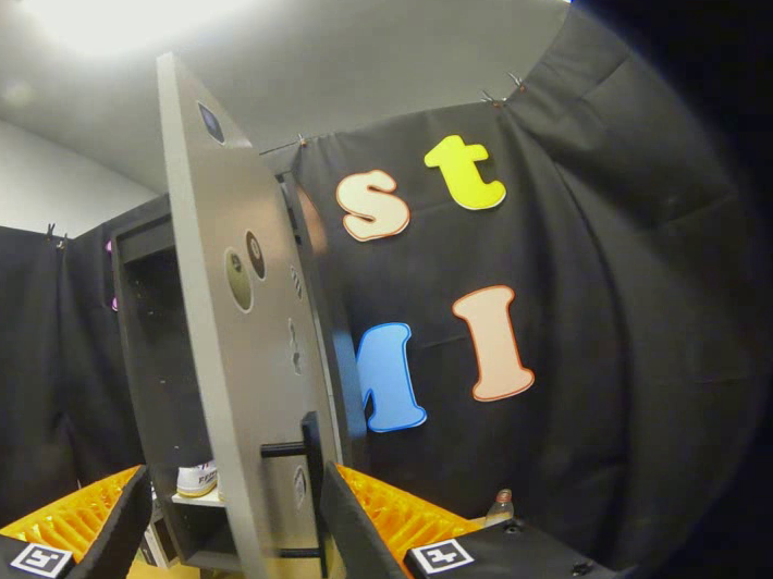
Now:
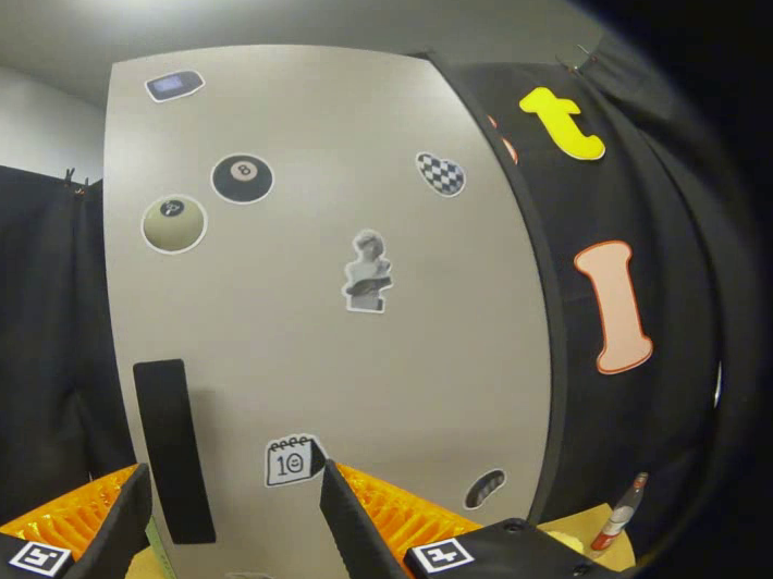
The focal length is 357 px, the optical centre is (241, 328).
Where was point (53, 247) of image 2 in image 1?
[40, 292]
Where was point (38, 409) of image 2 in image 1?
[33, 431]
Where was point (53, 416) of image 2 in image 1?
[46, 436]
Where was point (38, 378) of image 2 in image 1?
[32, 405]
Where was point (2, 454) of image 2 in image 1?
[4, 467]
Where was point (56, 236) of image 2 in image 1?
[42, 283]
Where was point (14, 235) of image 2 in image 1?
[7, 283]
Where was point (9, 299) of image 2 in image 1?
[5, 339]
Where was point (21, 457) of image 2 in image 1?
[20, 470]
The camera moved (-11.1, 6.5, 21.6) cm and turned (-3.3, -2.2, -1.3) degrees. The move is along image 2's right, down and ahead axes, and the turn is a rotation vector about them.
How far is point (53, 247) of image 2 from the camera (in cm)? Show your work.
Same point in image 1: (40, 292)
Lens distortion: too large to triangulate
Depth by eye ~ 112.4 cm
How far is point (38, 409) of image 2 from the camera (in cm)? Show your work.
Same point in image 1: (33, 431)
Lens distortion: too large to triangulate
Depth by eye ~ 93.1 cm
